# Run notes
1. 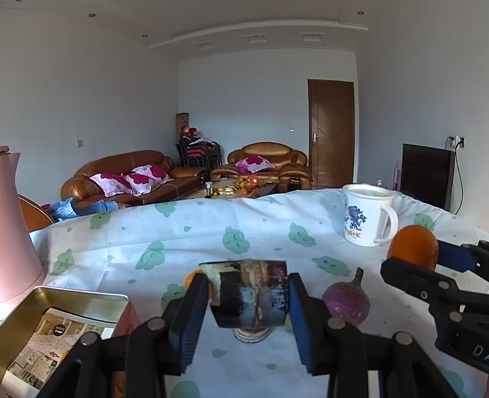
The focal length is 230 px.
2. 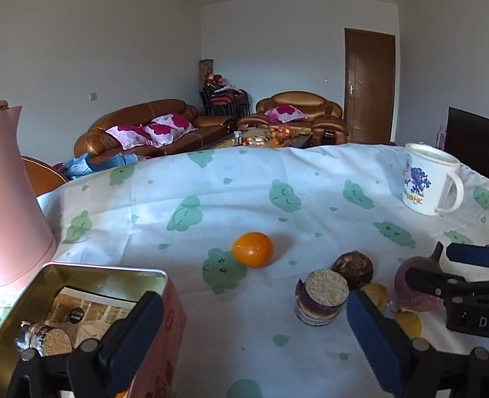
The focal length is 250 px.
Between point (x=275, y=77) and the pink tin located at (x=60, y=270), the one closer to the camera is the pink tin located at (x=60, y=270).
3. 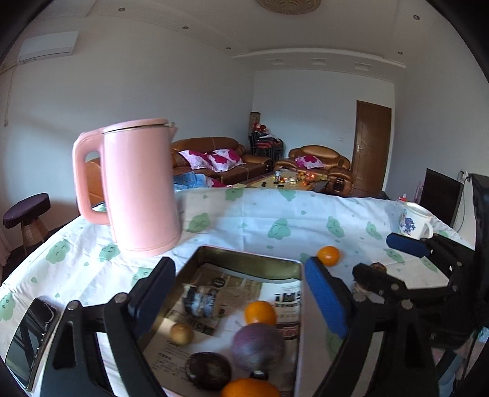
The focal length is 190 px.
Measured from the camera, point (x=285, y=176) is 219 centimeters away.
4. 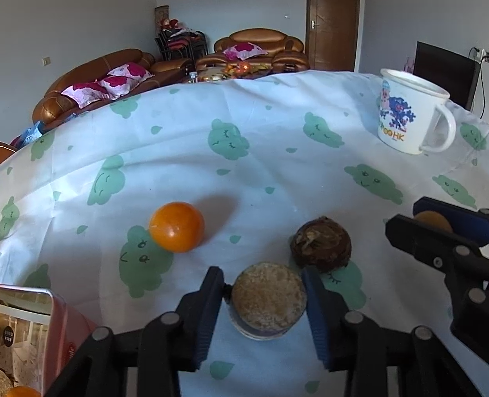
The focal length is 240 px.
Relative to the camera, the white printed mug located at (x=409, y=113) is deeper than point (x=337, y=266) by 9 centimeters.
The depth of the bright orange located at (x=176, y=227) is 15 centimeters.
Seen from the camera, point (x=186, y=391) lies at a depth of 9 centimeters.
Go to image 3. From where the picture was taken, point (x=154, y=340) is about 15 centimeters away.
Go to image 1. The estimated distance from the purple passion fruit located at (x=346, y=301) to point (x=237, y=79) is 465 centimeters.
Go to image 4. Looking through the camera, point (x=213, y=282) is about 10 centimeters away.
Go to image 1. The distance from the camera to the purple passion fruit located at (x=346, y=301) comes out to 19 centimeters.
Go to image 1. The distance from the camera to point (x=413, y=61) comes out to 157 centimeters.
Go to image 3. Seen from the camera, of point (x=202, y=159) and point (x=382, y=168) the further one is point (x=382, y=168).
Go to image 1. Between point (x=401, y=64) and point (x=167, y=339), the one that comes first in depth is point (x=167, y=339).
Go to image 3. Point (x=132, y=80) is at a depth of 175 centimeters.
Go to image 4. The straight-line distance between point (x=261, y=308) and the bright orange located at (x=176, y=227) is 8 centimeters.
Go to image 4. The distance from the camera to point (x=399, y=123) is 24 centimeters.
